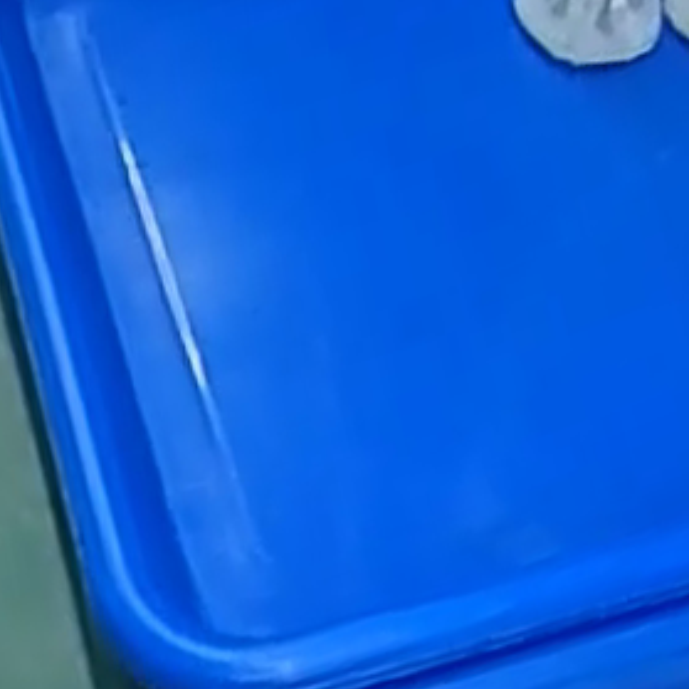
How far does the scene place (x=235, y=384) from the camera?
381mm

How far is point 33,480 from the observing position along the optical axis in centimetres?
37.6

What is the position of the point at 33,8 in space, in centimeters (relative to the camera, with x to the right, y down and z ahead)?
(-8.3, -9.0, 45.2)

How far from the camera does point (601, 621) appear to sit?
32.3 cm

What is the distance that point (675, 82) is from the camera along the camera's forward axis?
17.85 inches

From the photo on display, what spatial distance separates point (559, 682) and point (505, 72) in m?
0.198

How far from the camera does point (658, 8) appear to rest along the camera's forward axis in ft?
1.477

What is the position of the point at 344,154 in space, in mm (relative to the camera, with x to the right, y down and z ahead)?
(0, -50, 439)

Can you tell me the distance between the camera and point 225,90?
44.6 cm

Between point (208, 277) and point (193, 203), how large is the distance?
0.085 ft

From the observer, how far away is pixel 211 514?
358 millimetres

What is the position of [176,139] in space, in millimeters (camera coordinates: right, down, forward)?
(-43, -53, 433)

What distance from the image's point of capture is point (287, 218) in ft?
1.392

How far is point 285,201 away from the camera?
1.404 ft

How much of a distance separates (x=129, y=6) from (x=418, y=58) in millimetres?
80

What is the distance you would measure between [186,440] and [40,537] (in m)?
0.038
